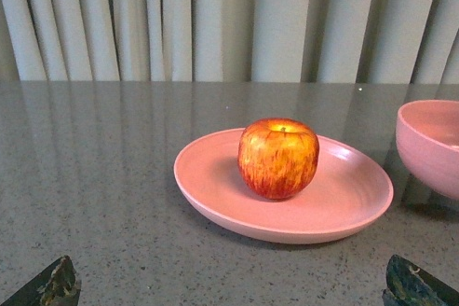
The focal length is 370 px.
From the tips of the fingers, how far forward along the approach axis is the bowl at (x=452, y=170)? Tell me briefly. Answer: 16.5 cm.
what's the forward distance to the plate at (x=349, y=193) from the fingertips along the gripper's pointing direction
Tell me briefly. Answer: 21.6 cm or so.
Please say if the bowl at (x=452, y=170) is on the left or right of the tool. Tell me briefly. Answer: My answer: right.
What's the straight-line gap from fingertip to the apple at (x=278, y=148)? Answer in a sentence. Answer: It's 21.5 cm.
Gripper needs to go left or right to reach the plate at (x=349, y=193)? Tell me briefly. Answer: Right.
